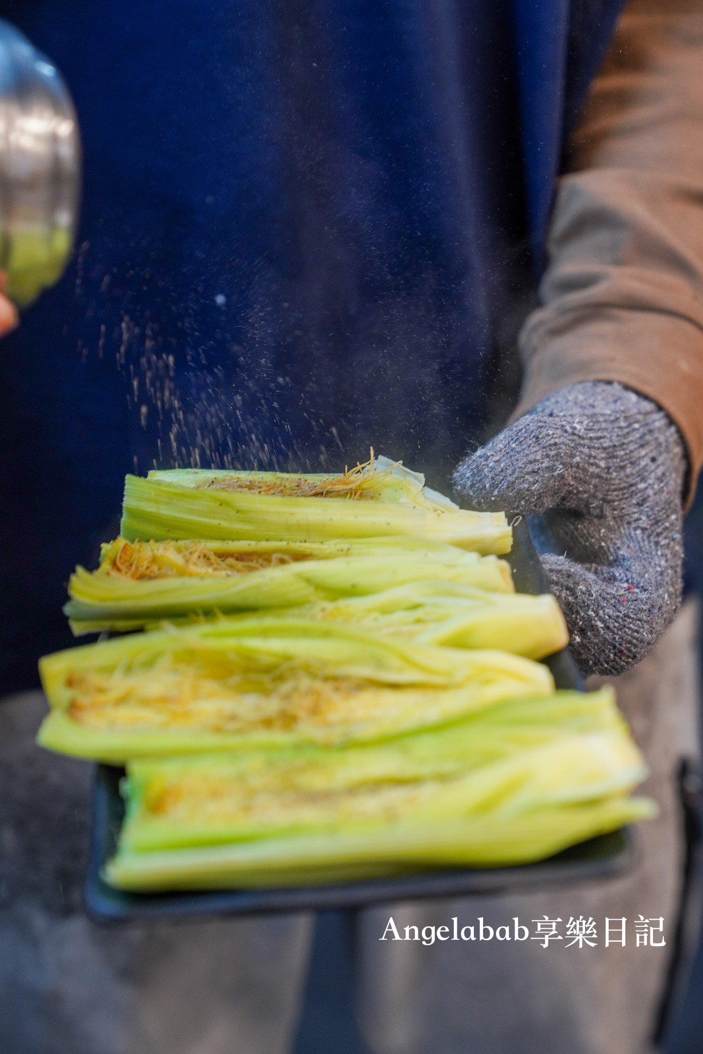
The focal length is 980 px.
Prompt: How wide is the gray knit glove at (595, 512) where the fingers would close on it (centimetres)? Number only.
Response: 9.7

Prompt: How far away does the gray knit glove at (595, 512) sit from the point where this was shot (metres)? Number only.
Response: 0.465

